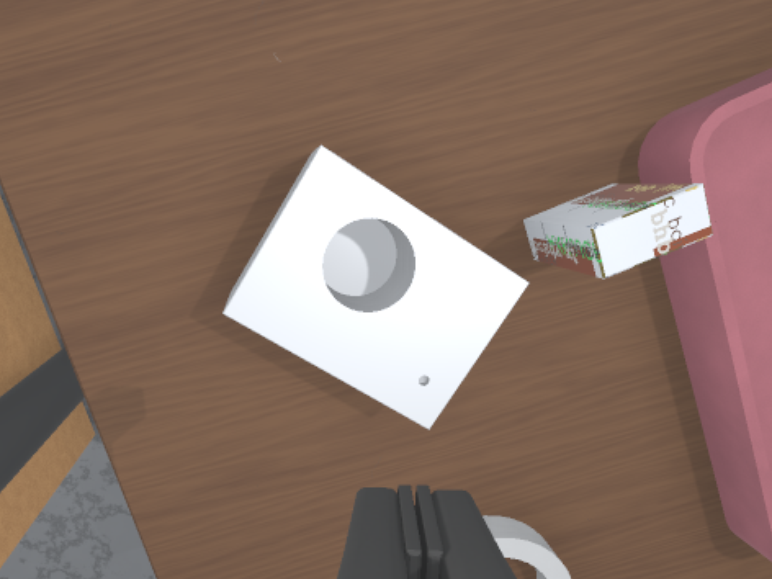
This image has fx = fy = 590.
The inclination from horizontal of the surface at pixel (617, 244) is 0°.
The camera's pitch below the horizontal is 75°.
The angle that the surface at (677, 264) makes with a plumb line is 0°.
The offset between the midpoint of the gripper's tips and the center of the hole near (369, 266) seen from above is 2.8 centimetres.
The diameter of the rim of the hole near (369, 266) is 4.1 centimetres.
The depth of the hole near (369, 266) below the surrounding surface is 4.1 centimetres.
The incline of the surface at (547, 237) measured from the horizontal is 90°.
